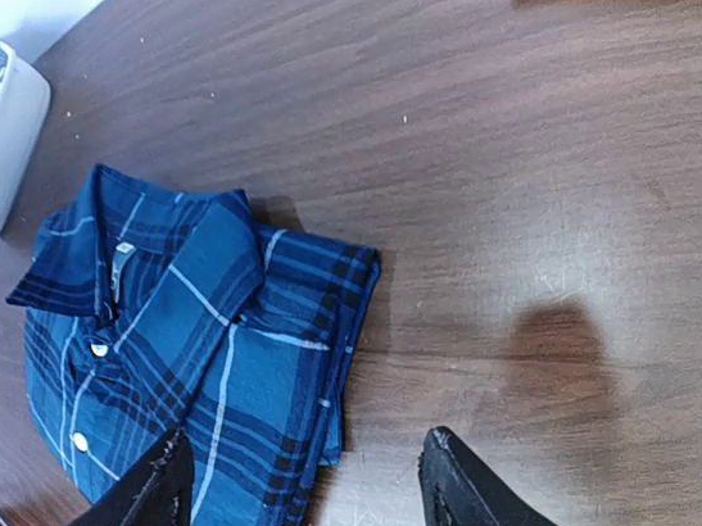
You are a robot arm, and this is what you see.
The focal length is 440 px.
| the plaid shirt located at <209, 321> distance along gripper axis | 0.102 metres. |
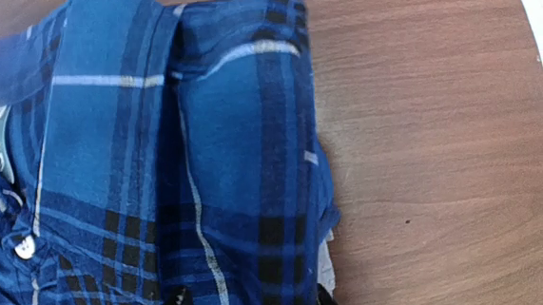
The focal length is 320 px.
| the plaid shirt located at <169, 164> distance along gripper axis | 0.025 metres. |
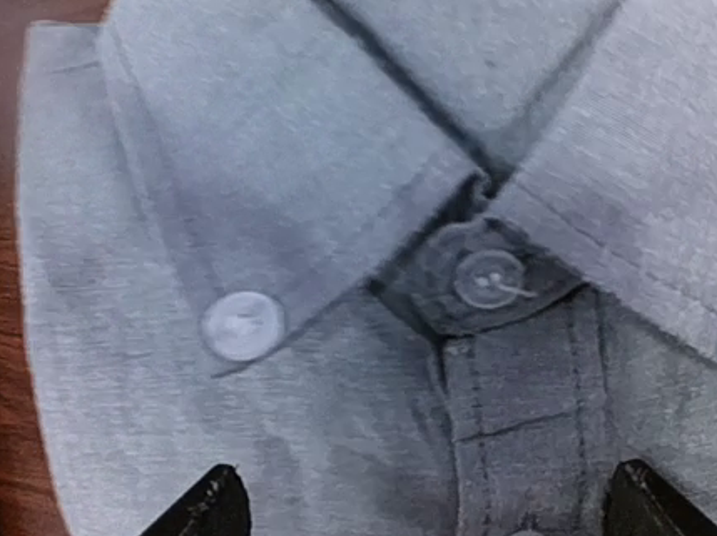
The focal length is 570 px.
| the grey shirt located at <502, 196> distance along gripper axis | 0.016 metres. |
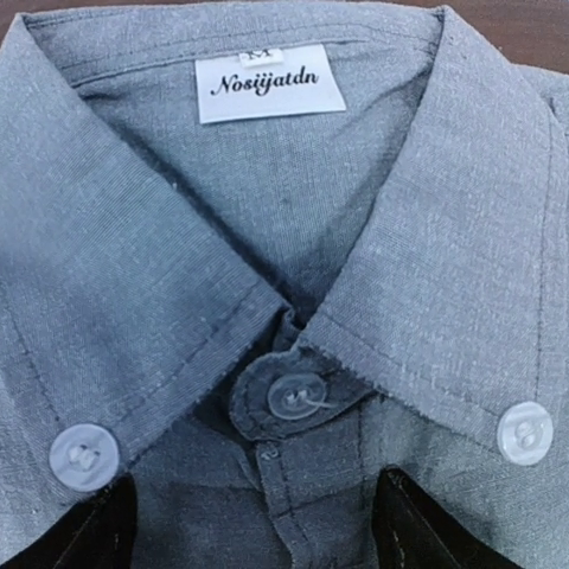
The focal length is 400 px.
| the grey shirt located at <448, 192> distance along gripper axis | 0.028 metres. |
